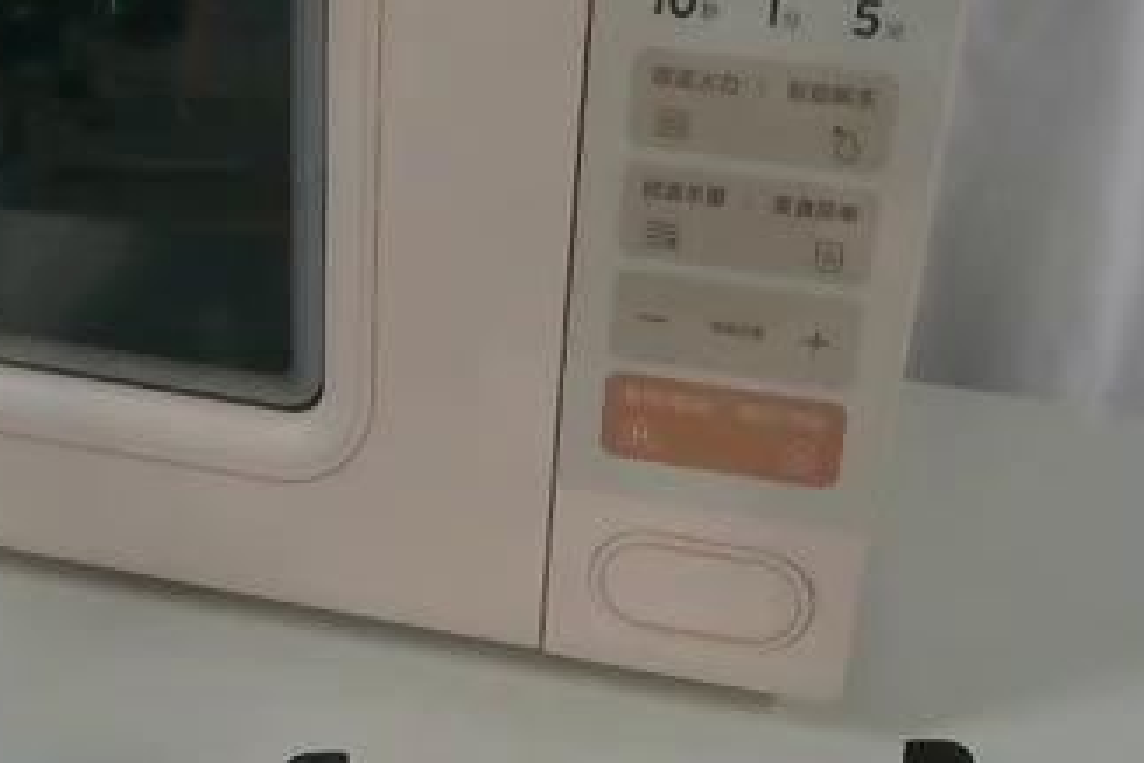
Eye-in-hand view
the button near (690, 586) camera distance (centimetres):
35.3
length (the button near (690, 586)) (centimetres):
5.6
